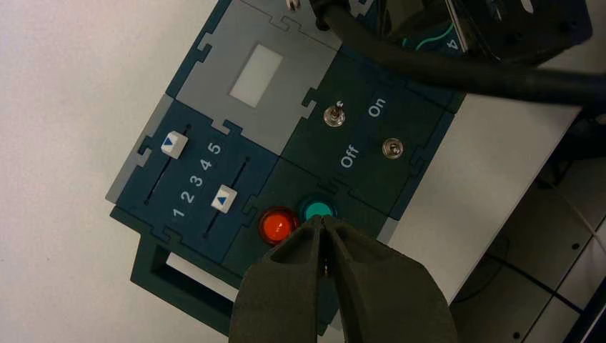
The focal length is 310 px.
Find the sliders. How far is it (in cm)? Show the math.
Location: (223, 200)
Endpoints: (218, 210), (229, 187)
Apparent size = √((229 - 218)² + (210 - 187)²) = 25 px
Real size ≈ 2.0 cm
Depth = focal length × real size / apparent size = 310 × 2.0 / 25 = 24.8 cm
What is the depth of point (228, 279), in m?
0.248
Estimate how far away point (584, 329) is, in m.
0.315
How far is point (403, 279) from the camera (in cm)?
7.9
